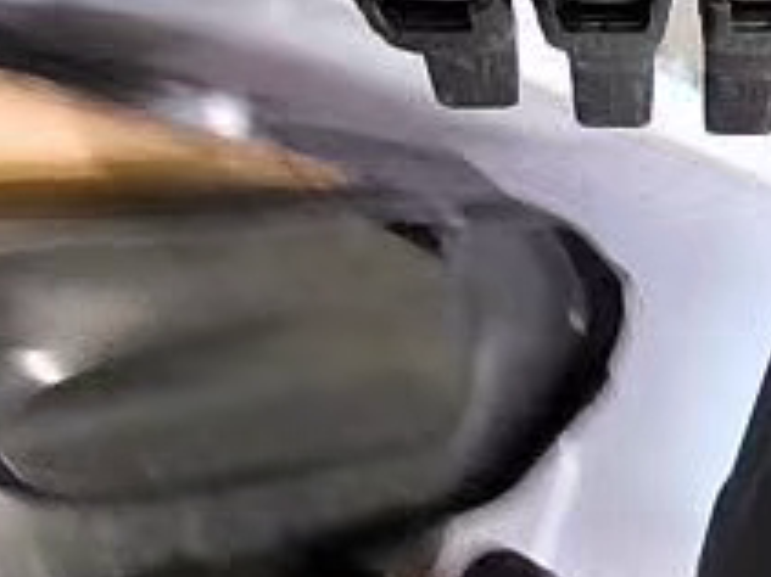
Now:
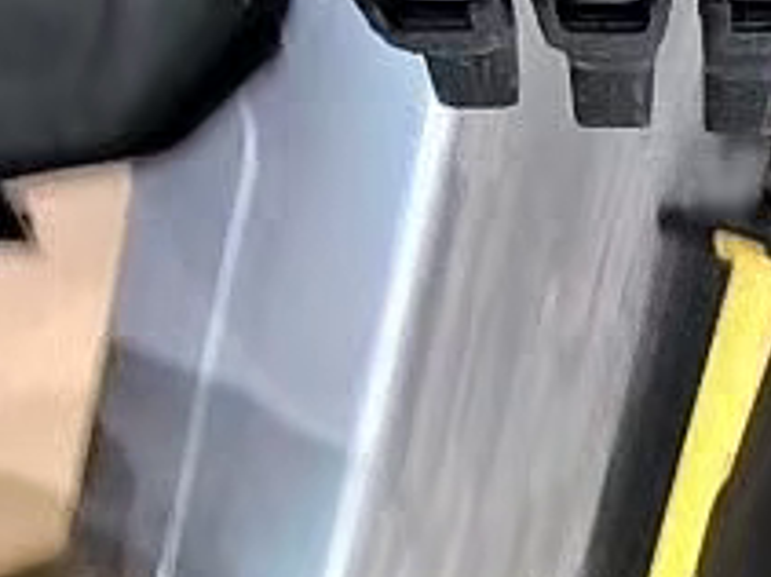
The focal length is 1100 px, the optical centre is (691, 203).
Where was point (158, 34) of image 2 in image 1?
[521, 378]
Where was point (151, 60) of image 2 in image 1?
[512, 404]
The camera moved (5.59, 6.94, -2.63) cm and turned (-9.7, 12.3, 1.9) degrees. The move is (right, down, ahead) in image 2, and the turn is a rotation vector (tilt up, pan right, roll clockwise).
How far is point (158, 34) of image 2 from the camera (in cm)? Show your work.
Same point in image 1: (521, 378)
Lens distortion: small
Corrected for the turn = (521, 378) rotated by (9.7, -12.3, -1.9) degrees = (274, 204)
Shift in y = 204 - 34 = 170 px
Pixels from centre = 204 - 203 = 1 px
Depth = (focal length * move down - pixels from centre * move ahead) / shift = (1100 * 6.94 - 1 * (-2.63)) / 170 = (7634 - (-2.63)) / 170 = 7636.63 / 170 = 44.9 cm
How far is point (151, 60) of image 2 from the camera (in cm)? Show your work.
Same point in image 1: (512, 404)
Lens distortion: small
Corrected for the turn = (512, 404) rotated by (9.7, -12.3, -1.9) degrees = (266, 231)
Shift in y = 231 - 60 = 171 px
Pixels from centre = 231 - 203 = 28 px
Depth = (focal length * move down - pixels from centre * move ahead) / shift = (1100 * 6.94 - 28 * (-2.63)) / 171 = (7634 - (-73.64)) / 171 = 7707.64 / 171 = 45.1 cm
